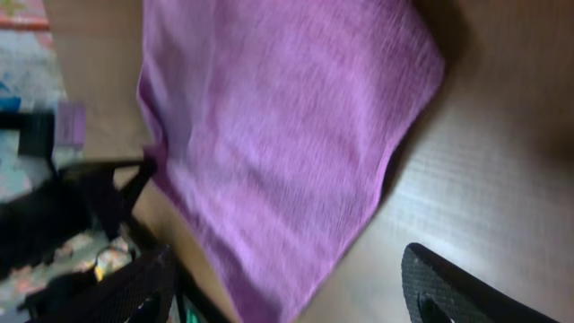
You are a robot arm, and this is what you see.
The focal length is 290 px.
Distance from the claw tips to the lilac cloth at (290, 84) is estimated at 115 millimetres.
